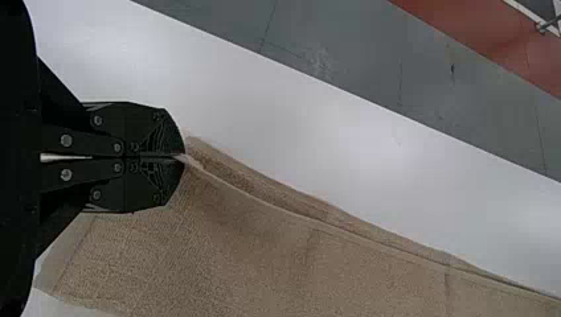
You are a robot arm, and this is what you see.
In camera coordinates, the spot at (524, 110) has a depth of 207.9cm.
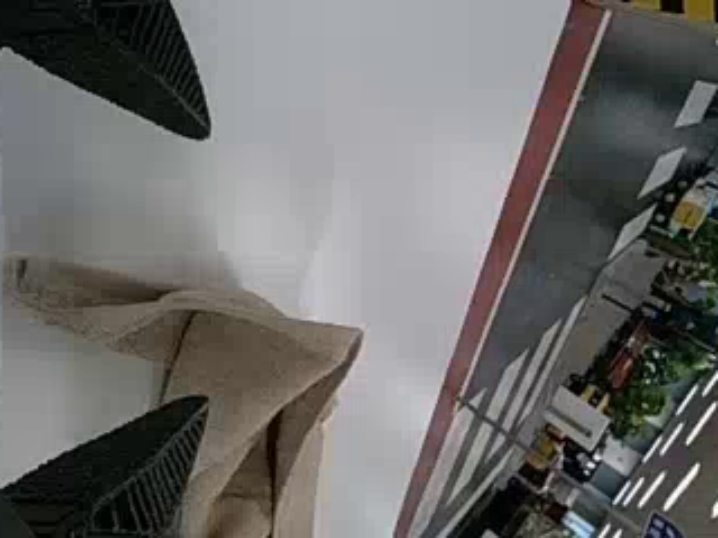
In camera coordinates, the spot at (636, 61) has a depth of 328.0cm.
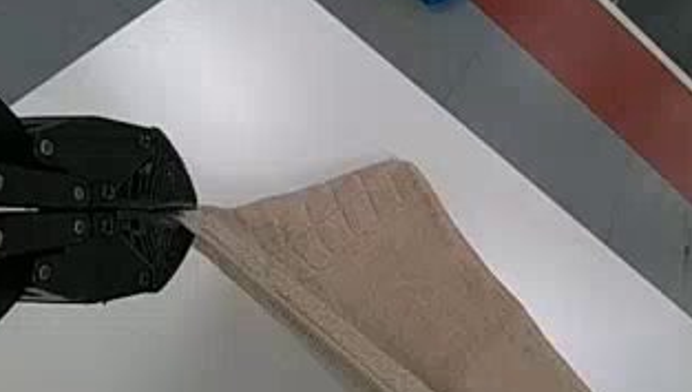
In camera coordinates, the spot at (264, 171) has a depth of 39.3cm.
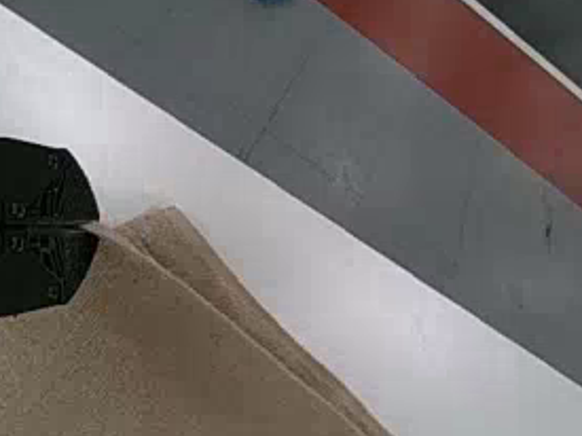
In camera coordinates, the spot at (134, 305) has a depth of 26.8cm.
